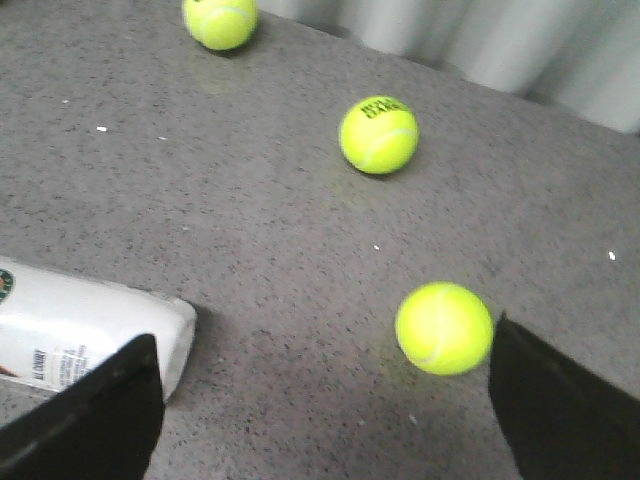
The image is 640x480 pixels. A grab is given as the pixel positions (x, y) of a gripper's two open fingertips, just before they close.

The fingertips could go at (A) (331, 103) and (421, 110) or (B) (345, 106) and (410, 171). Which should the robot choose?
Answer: B

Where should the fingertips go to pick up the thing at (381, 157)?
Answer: [[331, 121], [424, 157]]

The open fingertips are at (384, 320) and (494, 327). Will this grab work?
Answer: Yes

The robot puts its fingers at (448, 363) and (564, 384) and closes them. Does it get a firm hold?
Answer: No

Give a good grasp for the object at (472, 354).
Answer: [[400, 285], [484, 382]]

